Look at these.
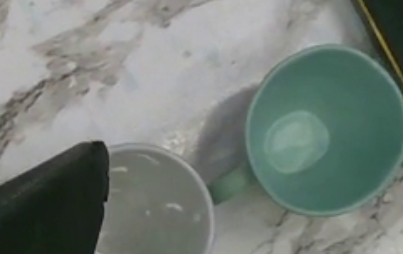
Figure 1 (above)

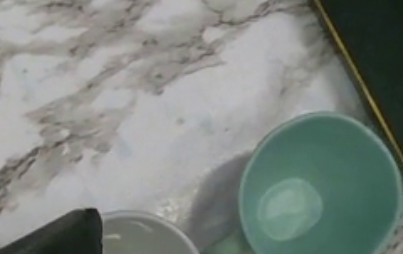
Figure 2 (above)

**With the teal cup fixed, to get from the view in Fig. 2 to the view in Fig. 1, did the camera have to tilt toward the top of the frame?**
no

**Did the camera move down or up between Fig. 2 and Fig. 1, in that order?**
down

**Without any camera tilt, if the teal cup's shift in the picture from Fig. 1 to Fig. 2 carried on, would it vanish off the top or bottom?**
bottom

